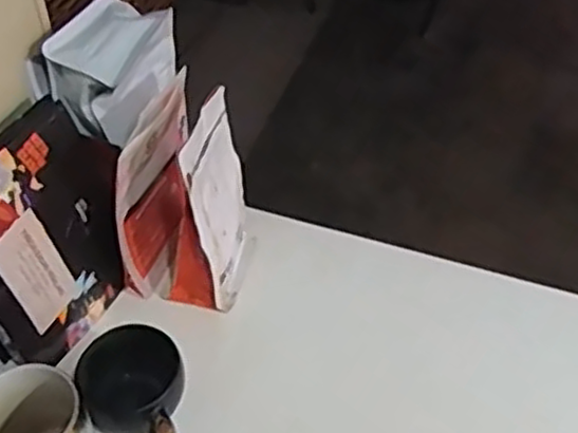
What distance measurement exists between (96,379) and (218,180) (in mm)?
185

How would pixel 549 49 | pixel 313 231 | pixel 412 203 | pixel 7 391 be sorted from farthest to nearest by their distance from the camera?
pixel 549 49, pixel 412 203, pixel 313 231, pixel 7 391

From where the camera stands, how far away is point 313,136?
6.550ft

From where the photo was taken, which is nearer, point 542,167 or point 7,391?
point 7,391

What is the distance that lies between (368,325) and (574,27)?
1.781 metres

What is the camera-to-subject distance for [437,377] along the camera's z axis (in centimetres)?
71.5

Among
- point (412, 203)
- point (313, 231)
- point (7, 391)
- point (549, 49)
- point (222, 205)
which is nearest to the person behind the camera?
point (7, 391)

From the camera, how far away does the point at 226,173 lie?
0.628 metres

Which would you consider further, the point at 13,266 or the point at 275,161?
the point at 275,161

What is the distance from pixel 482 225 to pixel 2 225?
1.441 metres

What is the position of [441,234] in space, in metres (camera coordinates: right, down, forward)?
(0.382, 0.046, 1.784)

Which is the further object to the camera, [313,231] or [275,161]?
[275,161]

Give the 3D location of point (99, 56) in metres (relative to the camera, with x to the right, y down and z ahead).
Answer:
(-0.144, -0.122, 0.551)

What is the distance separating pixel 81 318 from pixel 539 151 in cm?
166.8

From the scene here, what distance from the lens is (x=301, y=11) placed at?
7.818 feet

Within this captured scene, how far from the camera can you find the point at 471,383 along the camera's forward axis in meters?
0.707

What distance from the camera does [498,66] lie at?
221.2 cm

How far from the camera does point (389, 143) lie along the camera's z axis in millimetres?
2014

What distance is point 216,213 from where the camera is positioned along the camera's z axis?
0.613 meters

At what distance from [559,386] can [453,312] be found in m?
0.120

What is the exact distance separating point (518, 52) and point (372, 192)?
751mm

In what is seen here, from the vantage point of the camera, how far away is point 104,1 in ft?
1.913

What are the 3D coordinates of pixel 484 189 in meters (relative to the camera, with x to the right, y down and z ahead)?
(0.519, -0.071, 1.877)
